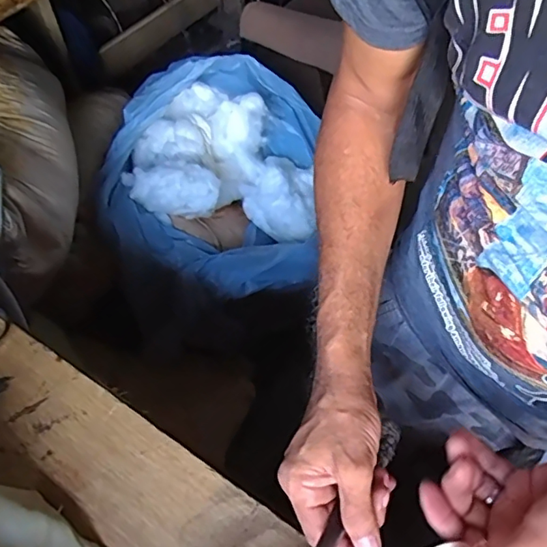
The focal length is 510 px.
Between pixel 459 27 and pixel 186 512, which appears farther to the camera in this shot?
pixel 186 512

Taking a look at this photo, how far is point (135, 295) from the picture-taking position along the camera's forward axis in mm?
878

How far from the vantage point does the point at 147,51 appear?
1.79m

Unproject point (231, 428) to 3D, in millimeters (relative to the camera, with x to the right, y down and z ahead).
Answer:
(-97, 352, 1181)

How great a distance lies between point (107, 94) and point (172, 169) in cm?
56.2

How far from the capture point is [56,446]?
442 mm

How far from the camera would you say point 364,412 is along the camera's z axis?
0.37 meters

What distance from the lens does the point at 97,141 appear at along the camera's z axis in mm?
1191

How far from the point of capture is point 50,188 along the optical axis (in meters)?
0.80

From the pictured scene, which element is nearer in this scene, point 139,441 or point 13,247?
point 139,441

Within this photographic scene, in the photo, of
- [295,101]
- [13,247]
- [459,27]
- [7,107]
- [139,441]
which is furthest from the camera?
[295,101]

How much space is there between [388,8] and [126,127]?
0.78 m

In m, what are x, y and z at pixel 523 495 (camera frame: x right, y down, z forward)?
(0.174, 0.154, 0.362)

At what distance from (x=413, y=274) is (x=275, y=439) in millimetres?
962

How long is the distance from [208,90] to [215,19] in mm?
1204

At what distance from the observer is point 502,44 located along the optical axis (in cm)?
23.7

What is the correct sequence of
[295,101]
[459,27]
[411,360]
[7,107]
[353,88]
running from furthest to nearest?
[295,101]
[7,107]
[411,360]
[353,88]
[459,27]

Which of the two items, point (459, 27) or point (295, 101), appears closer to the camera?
point (459, 27)

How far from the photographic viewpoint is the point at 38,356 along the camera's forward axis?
48.5cm

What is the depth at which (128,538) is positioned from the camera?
15.92 inches

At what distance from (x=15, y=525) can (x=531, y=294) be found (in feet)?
1.30

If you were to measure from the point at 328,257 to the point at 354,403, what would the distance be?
11.3cm

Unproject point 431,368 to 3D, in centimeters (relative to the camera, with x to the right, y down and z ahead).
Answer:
(15.5, 9.2, 50.6)
